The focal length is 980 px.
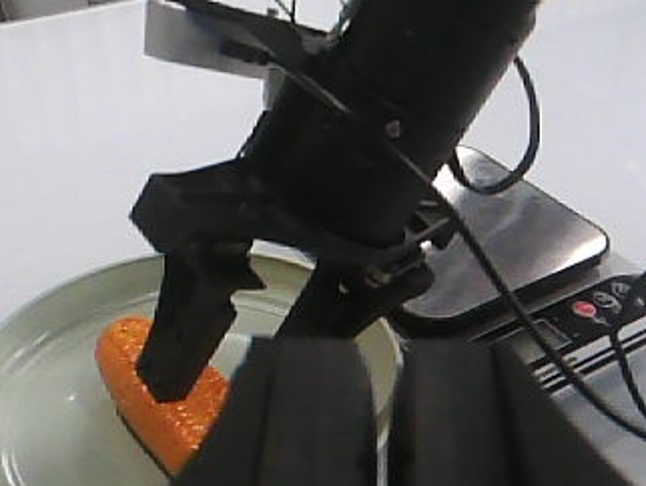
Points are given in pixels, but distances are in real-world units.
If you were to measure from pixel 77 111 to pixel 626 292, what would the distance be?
437 mm

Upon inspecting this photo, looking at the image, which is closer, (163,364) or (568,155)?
(163,364)

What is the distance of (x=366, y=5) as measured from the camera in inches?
12.94

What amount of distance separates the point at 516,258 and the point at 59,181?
0.316m

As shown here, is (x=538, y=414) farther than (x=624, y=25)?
No

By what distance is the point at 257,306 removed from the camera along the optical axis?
521 mm

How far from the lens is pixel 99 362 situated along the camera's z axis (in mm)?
453

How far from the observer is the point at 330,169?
342 millimetres

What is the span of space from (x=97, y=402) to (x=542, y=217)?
0.255 metres

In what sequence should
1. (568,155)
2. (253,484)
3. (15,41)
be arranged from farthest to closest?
1. (15,41)
2. (568,155)
3. (253,484)

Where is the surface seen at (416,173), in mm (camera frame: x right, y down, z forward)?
(33, -24, 343)

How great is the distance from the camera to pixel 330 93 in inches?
13.13

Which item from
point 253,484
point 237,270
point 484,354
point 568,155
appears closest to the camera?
point 253,484

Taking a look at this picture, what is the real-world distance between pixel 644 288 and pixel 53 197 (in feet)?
1.215

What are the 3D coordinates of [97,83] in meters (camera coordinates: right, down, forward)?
(-0.179, -0.127, 0.790)

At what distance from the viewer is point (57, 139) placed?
71.0 centimetres

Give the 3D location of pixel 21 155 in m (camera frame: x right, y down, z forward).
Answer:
(-0.207, -0.061, 0.690)

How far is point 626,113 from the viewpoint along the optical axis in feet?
2.432

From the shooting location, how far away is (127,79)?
31.38 inches

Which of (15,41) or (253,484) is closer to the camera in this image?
(253,484)

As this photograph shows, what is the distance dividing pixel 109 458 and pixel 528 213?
0.259 m

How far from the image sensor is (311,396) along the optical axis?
0.097m

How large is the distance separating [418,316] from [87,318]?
0.167 m
